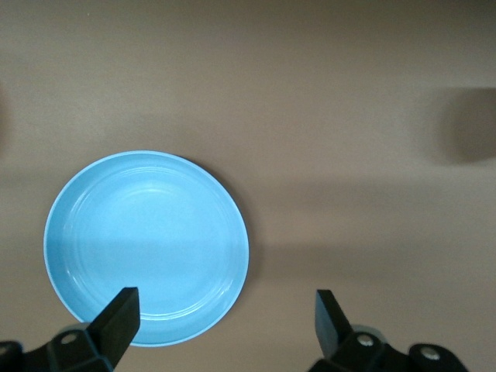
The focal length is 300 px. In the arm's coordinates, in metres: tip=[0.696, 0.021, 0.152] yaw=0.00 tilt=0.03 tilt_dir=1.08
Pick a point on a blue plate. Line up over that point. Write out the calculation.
Blue plate: pixel (142, 220)
Spot straight below the gripper: (235, 234)
Offset right in the picture ≈ -0.096 m
Offset up in the picture ≈ 0.014 m
Picture right, in the arm's axes = (cos(yaw), sin(yaw)) = (cos(0.00), sin(0.00)) = (1.000, 0.000)
Picture up, in the arm's axes = (-sin(yaw), cos(yaw)) = (0.000, 1.000)
Move = offset right × picture right + offset up × picture up = -0.096 × (1.000, 0.000) + 0.014 × (0.000, 1.000) = (-0.096, 0.014) m
Goal = tip + move = (0.696, 0.021) + (-0.096, 0.014) = (0.600, 0.035) m
Length of the move = √((-0.096)² + 0.014²) = 0.097 m
Lined up already (within 0.02 m)? 0.097 ≥ 0.02, so no
